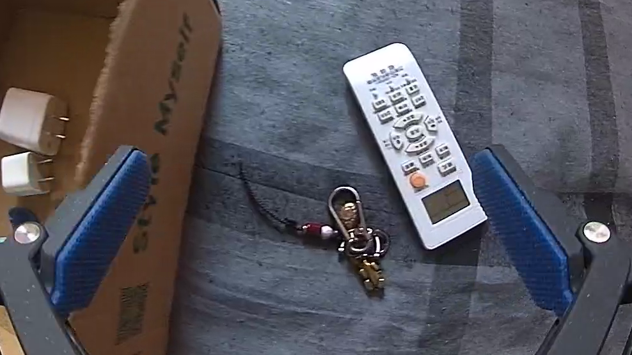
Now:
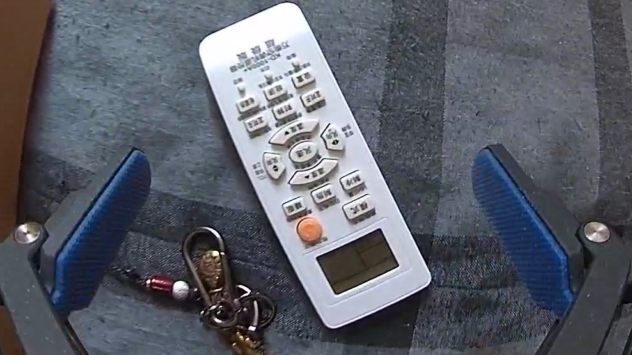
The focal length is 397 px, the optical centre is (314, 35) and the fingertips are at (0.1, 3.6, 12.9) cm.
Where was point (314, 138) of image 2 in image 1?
[420, 124]
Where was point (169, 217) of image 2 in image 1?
[318, 182]
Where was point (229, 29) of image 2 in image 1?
[361, 58]
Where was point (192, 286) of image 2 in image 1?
[334, 229]
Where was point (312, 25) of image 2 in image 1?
[414, 57]
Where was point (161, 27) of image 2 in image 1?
[309, 56]
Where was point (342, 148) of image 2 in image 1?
[436, 129]
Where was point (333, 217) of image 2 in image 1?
[432, 172]
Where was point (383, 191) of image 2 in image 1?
[460, 156]
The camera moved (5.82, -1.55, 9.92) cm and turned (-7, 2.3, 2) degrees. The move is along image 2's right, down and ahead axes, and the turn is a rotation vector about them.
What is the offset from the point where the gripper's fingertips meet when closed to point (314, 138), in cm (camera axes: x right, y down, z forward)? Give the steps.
Same point in image 1: (420, 124)
Lens distortion: too large to triangulate
Depth by eye ≈ 14.8 cm
Right of the camera ≈ 0.0 cm
Down from the camera ≈ 4.0 cm
Offset = (right, down, depth) − fingertips = (0.0, 4.0, 14.8) − (0.1, 3.6, 12.9) = (-0.1, 0.4, 1.9) cm
Between the fingers? no
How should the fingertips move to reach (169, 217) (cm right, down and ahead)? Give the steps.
Same point in image 1: (318, 182)
Lens distortion: too large to triangulate
Depth by eye ≈ 14.7 cm
Right of the camera ≈ -6.1 cm
Down from the camera ≈ 7.7 cm
Offset = (right, down, depth) − fingertips = (-6.1, 7.7, 14.7) − (0.1, 3.6, 12.9) = (-6.2, 4.1, 1.8) cm
Between the fingers? no
